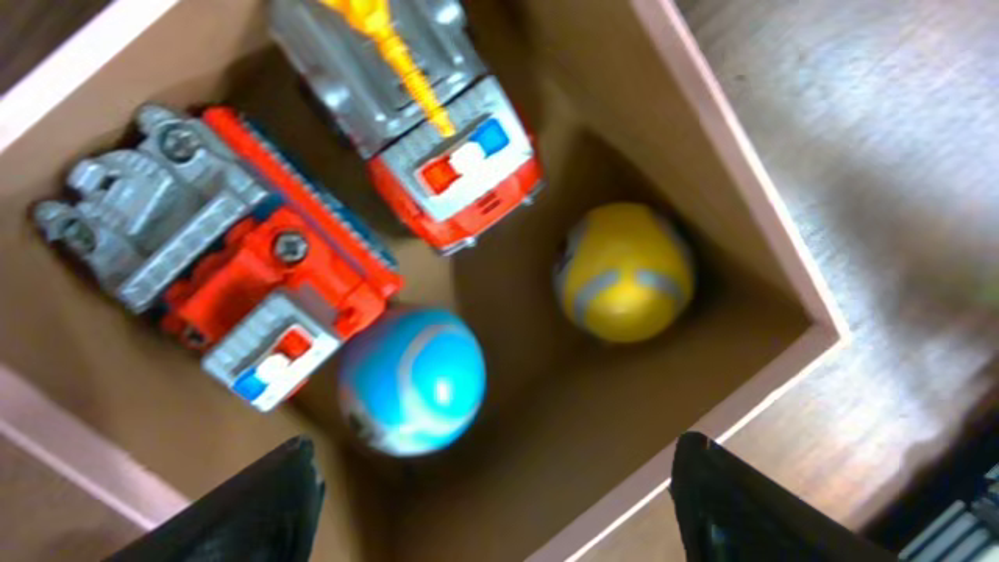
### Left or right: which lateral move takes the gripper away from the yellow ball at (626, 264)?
left

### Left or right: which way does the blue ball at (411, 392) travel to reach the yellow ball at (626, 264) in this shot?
right

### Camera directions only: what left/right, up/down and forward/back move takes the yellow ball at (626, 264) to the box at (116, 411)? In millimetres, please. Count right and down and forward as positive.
(-153, +42, -48)

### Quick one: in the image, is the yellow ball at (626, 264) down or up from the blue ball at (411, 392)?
up

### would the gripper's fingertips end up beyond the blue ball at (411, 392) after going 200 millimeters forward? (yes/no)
yes

